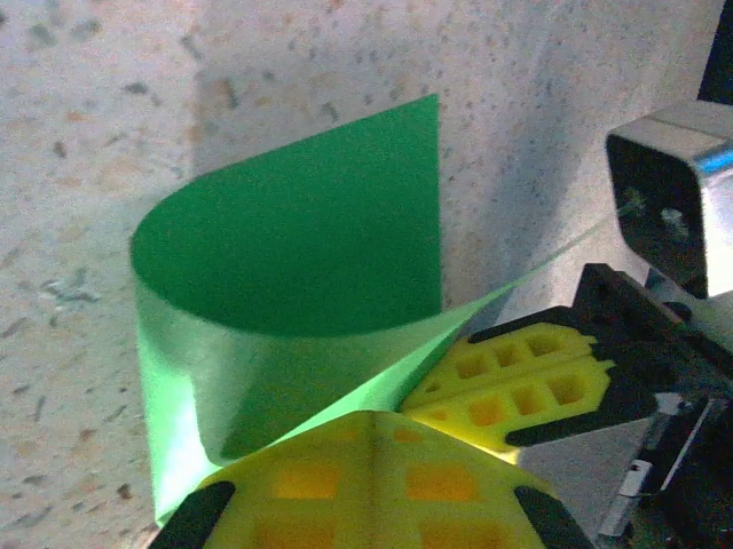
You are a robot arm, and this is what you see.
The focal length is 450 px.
Depth reading at the paper at (x=302, y=235)? A rough figure will do.

~0.09m

If I drew a straight line from the paper at (x=302, y=235) to point (x=677, y=404), how long would it be? A rough figure will do.

~0.11m

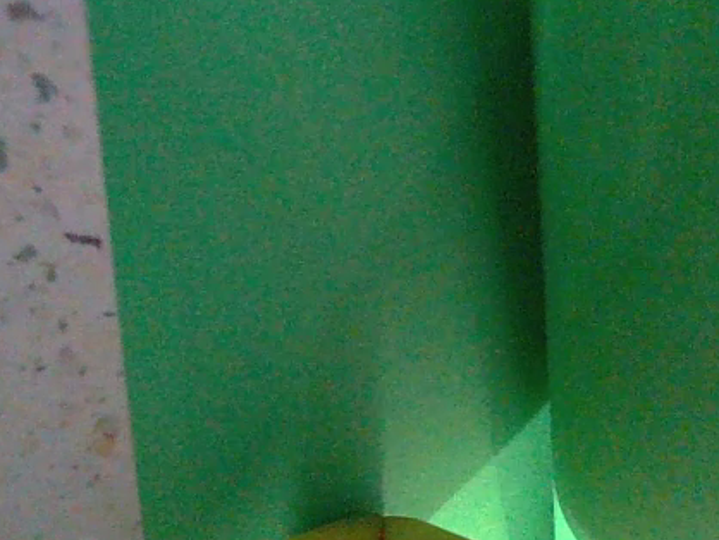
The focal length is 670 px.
Depth reading at the paper at (x=303, y=239)? A rough figure will do.

~0.07m

If I drew a straight line from the paper at (x=303, y=239) to point (x=332, y=406), how long would it be? A rough figure will do.

~0.02m

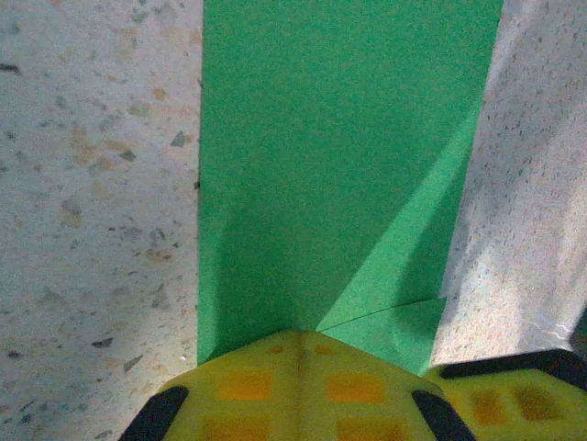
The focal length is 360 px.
Depth reading at the paper at (x=339, y=165)? A rough figure will do.

~0.09m

If I drew a straight line from point (x=521, y=401) to point (x=303, y=137), how long would it be? A rough figure will do.

~0.09m

